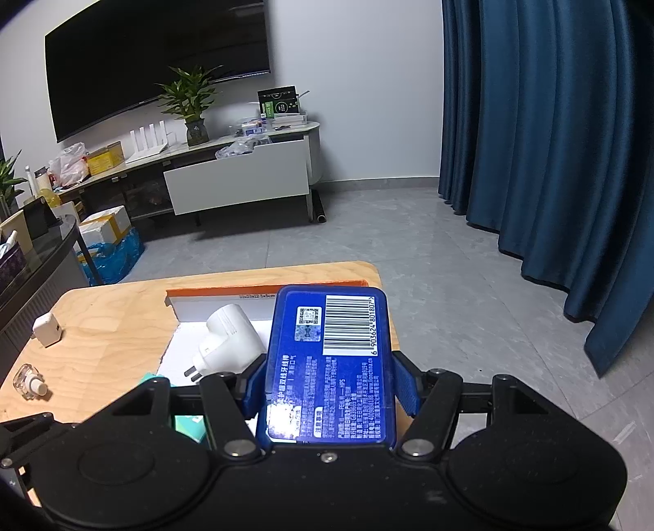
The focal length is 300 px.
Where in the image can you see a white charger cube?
(47, 329)

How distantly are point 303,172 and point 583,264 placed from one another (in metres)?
1.113

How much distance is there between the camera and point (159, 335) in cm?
33.9

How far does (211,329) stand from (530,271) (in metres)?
1.126

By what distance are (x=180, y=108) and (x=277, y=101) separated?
483 millimetres

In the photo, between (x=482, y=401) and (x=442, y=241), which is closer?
(x=482, y=401)

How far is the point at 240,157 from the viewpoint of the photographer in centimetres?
111.9

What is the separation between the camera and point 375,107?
1.439 m

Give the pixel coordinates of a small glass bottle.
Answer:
(29, 382)

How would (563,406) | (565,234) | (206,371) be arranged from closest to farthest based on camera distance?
(206,371), (563,406), (565,234)

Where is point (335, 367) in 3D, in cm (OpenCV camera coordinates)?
(0.2, 3.3, 12.3)

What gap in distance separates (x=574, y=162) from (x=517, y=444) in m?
1.053

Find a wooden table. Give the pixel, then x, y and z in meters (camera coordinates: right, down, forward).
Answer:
(102, 327), at (-0.333, 0.059, 0.356)

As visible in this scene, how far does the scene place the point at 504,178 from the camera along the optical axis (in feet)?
3.676

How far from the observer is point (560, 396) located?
0.605 meters

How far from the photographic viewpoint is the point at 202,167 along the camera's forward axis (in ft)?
3.664

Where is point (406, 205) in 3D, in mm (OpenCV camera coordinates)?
(415, -445, 1575)

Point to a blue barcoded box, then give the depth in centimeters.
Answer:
[331, 360], 12.5 centimeters

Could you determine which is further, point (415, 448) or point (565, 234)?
point (565, 234)

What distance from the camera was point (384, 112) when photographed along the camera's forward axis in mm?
1461

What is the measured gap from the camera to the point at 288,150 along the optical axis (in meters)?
1.129
